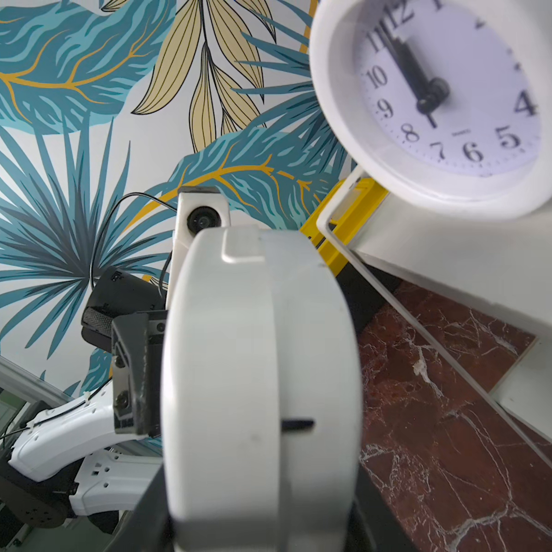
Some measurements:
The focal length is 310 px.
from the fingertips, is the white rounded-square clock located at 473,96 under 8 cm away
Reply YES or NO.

NO

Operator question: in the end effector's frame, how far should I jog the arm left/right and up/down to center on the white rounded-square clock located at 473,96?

6.3 cm to the right, then 9.0 cm up

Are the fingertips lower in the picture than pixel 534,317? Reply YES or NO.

YES

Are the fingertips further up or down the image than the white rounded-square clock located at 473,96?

down

